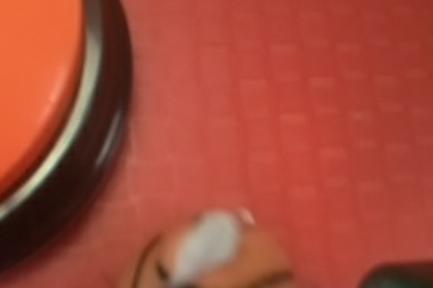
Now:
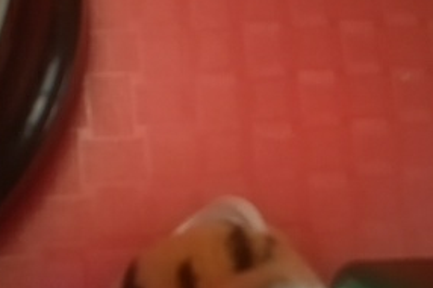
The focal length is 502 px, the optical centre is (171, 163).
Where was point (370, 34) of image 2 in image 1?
[331, 86]
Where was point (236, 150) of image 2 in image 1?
[237, 170]
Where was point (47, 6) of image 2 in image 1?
[114, 77]
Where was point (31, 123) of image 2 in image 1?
[102, 154]
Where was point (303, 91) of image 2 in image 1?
[284, 128]
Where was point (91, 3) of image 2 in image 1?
[133, 69]
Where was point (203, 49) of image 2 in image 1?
[212, 99]
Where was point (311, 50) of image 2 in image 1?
[289, 99]
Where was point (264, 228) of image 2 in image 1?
[258, 224]
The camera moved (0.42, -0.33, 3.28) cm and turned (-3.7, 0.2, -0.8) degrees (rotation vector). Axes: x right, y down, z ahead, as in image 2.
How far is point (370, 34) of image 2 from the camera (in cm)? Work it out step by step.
Same point in image 1: (331, 86)
Lens distortion: small
Corrected for the turn = (331, 86) rotated by (3.7, -0.2, 0.8) degrees = (332, 55)
Parallax in x = 332 − 370 = -38 px
Pixels from centre = 332 − 171 = 161 px
Depth = (focal length × move right − pixels from centre × move ahead) / parallax = (502 × 0.42 − 161 × 3.28) / (-38) = (210.84 − 528.08) / (-38) = -317.24 / (-38) = 8.3 cm
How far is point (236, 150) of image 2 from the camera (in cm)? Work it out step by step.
Same point in image 1: (237, 170)
Lens distortion: small
Corrected for the turn = (237, 170) rotated by (3.7, -0.2, 0.8) degrees = (235, 138)
Parallax in y = 138 − 150 = -12 px
Pixels from centre = 138 − 163 = -25 px
Depth = (focal length × move down − pixels from centre × move ahead) / parallax = (502 × (-0.33) − (-25) × 3.28) / (-12) = (-165.66 − (-82)) / (-12) = -83.66 / (-12) = 7.0 cm
